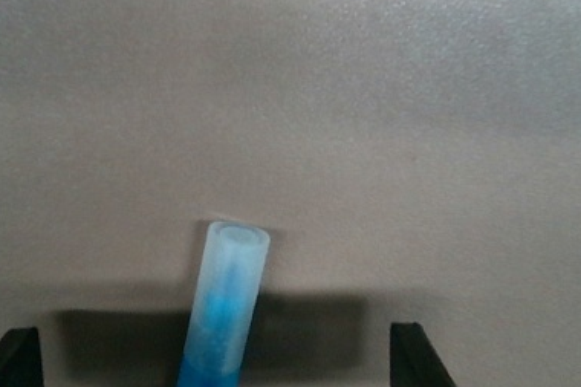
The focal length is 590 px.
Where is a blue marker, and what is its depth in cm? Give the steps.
Pixel: (233, 259)
Endpoints: (186, 351), (240, 362)
Apparent size = √((240 - 186)² + (362 - 351)²) = 55 px
Real size ≈ 1.4 cm
Distance from the camera = focal length · real size / apparent size = 590 · 1.4 / 55 = 15.0 cm
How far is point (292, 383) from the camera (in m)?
0.158
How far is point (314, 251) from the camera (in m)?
0.151
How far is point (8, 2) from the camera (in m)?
0.135
